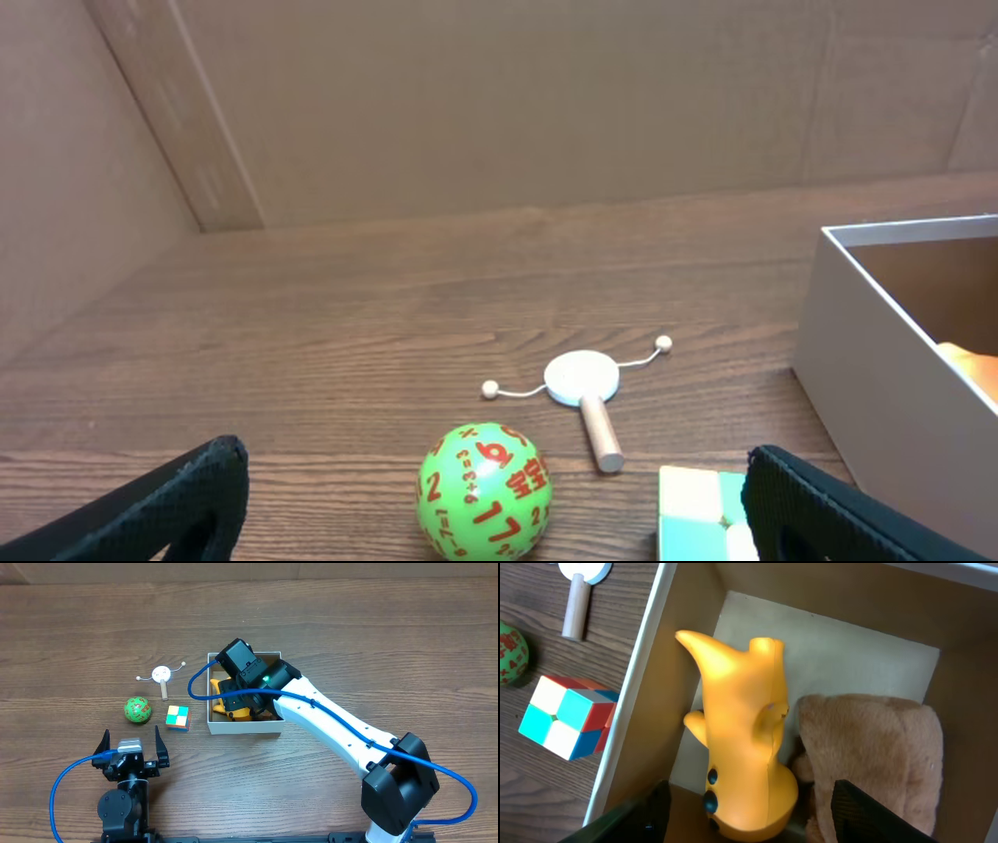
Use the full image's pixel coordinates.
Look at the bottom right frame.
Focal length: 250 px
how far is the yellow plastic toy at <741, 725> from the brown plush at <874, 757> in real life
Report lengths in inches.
About 2.9 inches.
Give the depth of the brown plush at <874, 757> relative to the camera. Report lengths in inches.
About 5.0 inches.
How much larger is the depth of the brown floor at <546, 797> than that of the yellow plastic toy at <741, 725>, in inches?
About 3.7 inches.
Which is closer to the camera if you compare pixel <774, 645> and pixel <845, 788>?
Pixel <845, 788>.
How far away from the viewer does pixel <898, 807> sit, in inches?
About 4.7 inches.
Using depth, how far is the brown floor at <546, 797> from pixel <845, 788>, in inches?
About 11.5 inches.
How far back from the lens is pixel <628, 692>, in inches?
About 5.0 inches.
